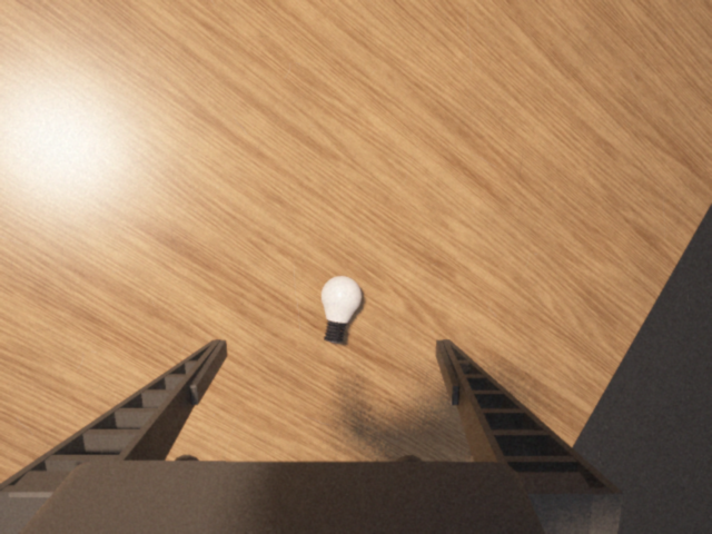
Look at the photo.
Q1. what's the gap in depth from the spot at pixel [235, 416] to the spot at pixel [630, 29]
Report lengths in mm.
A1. 83 millimetres

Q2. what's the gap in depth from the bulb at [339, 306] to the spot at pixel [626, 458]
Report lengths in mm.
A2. 966 millimetres

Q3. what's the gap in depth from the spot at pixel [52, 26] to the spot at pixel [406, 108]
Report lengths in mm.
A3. 74 millimetres

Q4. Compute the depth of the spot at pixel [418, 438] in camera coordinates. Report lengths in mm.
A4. 436 millimetres

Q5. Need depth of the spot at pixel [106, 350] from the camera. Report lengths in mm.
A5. 363 millimetres

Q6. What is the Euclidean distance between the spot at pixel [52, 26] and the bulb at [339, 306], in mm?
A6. 281 millimetres

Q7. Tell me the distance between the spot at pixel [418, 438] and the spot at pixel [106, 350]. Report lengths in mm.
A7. 264 millimetres

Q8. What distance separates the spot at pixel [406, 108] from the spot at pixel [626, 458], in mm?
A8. 1330 millimetres

